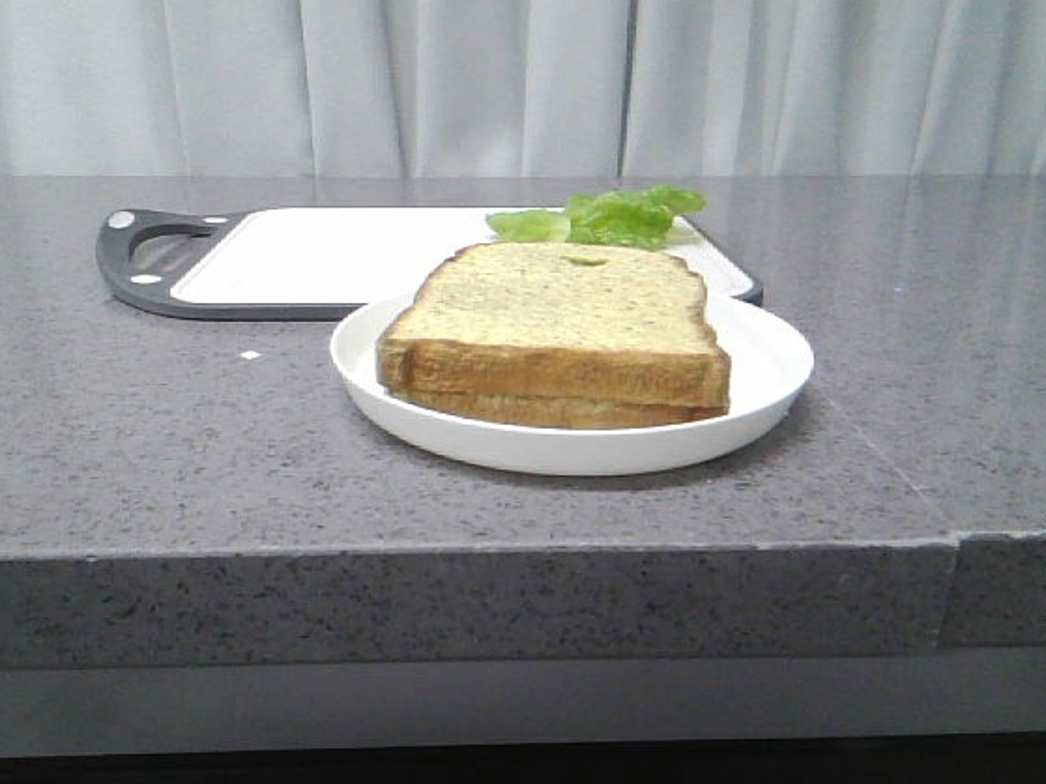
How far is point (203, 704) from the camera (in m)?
0.30
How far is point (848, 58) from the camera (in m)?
0.85
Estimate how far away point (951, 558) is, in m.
0.27
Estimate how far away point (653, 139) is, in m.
0.84
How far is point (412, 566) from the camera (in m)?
0.26
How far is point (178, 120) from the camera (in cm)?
82.6
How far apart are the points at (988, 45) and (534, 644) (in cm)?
80.4
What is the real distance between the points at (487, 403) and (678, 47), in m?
0.62
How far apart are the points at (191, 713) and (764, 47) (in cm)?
78.6
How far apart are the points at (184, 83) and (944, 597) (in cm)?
75.5
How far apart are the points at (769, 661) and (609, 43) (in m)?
0.65
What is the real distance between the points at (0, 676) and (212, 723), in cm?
6.9
